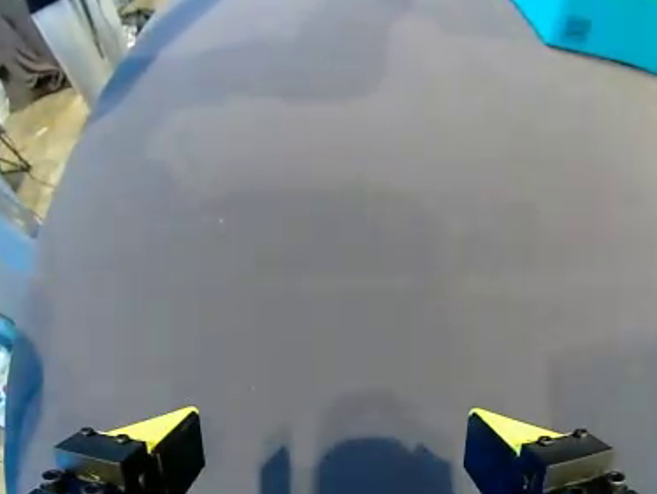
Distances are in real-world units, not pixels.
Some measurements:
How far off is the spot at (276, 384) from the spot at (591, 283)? 25.9 cm or so.
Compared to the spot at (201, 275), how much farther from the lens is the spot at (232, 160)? Looks like 5.2 cm.
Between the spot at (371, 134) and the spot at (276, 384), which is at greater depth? The spot at (371, 134) is the more distant one.
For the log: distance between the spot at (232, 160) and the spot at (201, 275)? Looks like 11.7 cm.
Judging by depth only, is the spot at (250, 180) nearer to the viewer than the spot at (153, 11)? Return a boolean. true
